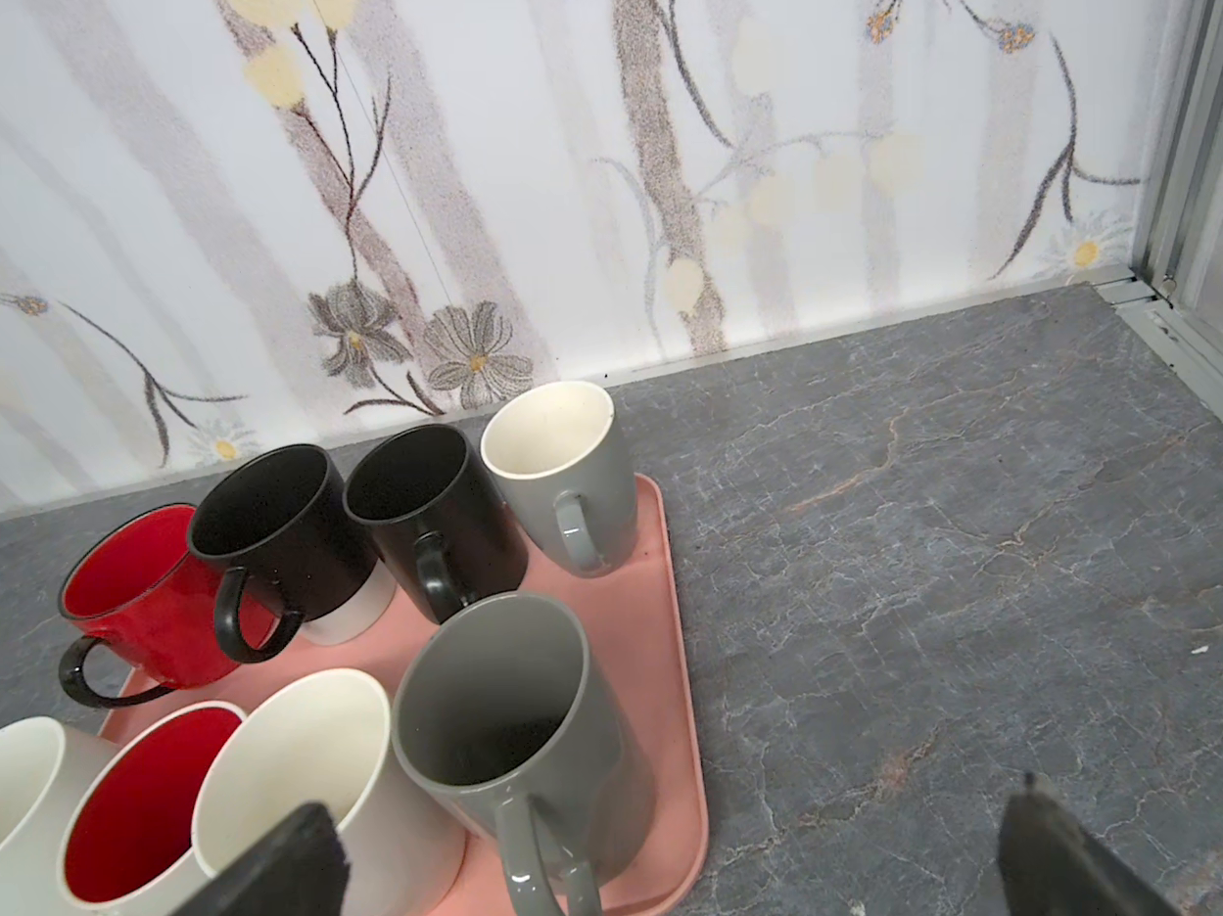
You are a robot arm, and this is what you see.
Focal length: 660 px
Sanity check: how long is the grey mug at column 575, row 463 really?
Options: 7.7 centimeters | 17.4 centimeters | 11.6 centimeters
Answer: 11.6 centimeters
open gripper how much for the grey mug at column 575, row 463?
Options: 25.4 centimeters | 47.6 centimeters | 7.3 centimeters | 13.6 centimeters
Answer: 7.3 centimeters
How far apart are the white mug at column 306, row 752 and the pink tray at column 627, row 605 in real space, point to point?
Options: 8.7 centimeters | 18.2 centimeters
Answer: 18.2 centimeters
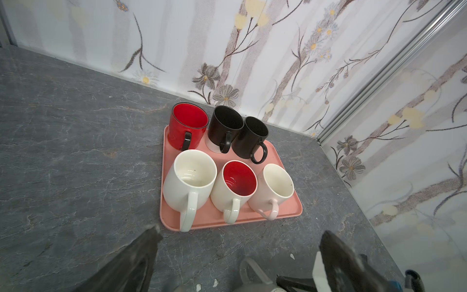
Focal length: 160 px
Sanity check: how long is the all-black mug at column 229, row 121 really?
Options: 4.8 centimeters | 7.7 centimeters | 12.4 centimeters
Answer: 12.4 centimeters
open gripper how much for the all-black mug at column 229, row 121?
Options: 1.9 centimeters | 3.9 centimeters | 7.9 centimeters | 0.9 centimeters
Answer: 7.9 centimeters
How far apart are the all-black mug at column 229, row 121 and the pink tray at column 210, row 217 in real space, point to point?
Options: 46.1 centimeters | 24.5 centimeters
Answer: 24.5 centimeters
